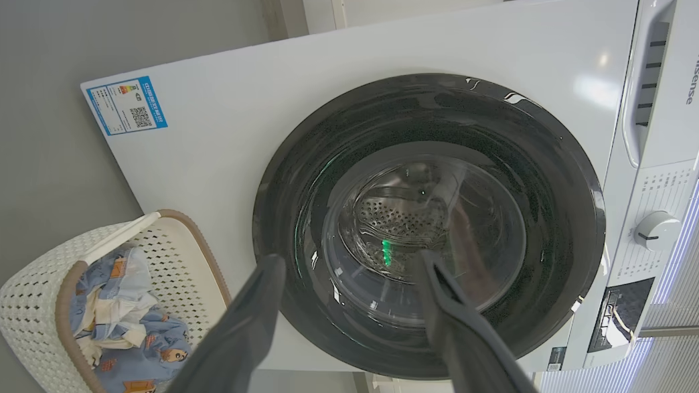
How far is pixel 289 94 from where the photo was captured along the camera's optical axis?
402mm

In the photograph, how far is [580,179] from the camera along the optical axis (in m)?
0.35

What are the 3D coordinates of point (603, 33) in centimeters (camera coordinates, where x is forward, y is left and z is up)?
(30.9, -24.9, 16.1)

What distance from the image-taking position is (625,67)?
0.32 meters

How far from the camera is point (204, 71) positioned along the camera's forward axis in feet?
1.33

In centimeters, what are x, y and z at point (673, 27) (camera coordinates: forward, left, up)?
(29.6, -31.4, 16.5)

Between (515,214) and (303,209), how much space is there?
0.939 feet

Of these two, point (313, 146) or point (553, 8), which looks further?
point (313, 146)

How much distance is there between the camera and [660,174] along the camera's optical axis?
0.37 m

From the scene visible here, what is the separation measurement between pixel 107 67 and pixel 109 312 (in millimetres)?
361

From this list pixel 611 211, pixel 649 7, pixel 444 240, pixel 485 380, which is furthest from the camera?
pixel 444 240

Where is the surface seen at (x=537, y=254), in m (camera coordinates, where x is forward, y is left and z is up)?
(0.436, -0.255, -0.079)

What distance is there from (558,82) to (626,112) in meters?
0.09

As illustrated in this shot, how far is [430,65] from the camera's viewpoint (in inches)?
13.96

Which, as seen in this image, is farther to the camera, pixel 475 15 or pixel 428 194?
pixel 428 194

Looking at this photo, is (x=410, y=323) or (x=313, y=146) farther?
(x=410, y=323)

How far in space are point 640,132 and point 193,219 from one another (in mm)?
606

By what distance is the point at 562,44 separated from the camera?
320mm

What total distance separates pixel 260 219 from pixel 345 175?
0.14 metres

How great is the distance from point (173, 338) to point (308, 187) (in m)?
0.31

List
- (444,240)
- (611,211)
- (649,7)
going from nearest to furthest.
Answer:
(649,7)
(611,211)
(444,240)

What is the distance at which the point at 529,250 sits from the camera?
44.2 cm

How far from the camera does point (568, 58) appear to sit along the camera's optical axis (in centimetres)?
32.5
